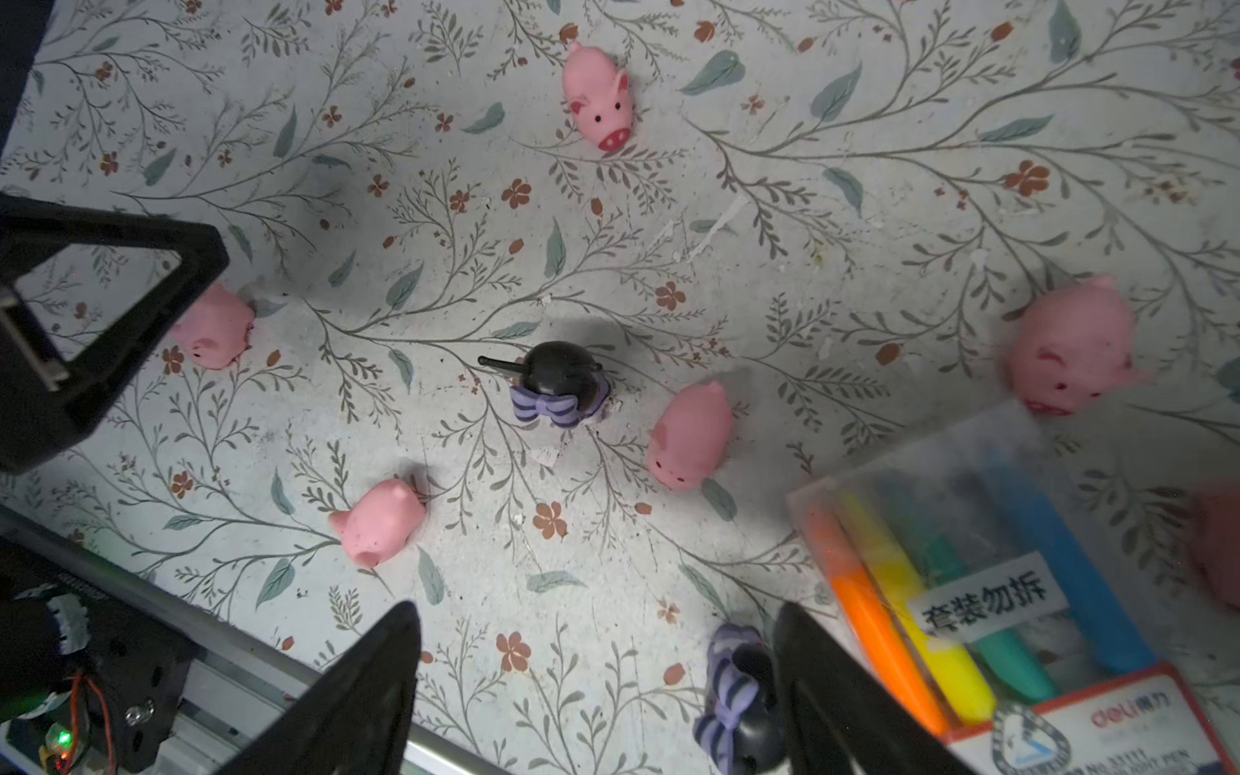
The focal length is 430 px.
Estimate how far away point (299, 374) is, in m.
0.266
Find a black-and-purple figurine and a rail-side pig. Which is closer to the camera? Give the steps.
Black-and-purple figurine: pixel (738, 704), depth ≈ 14.4 cm
Rail-side pig: pixel (380, 520), depth ≈ 21.6 cm
Depths: 14.4 < 21.6
Closer to the camera: black-and-purple figurine
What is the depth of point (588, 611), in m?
0.213
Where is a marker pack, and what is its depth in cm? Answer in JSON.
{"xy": [972, 604], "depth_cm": 16.3}
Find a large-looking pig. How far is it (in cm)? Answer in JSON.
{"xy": [1074, 346], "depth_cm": 16.1}
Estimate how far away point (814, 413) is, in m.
0.201
